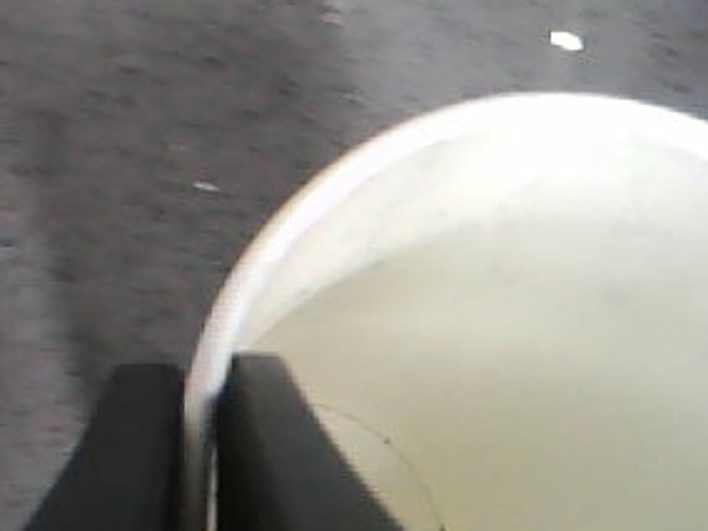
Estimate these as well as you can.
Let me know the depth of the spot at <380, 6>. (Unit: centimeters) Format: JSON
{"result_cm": 30.9}
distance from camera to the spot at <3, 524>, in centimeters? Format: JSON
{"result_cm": 25.7}
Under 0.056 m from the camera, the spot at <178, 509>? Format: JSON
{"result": false}
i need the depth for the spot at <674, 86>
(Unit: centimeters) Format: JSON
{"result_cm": 31.7}
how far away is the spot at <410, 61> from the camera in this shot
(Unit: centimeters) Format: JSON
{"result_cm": 30.6}
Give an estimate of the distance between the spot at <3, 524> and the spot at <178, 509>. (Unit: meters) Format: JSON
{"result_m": 0.172}
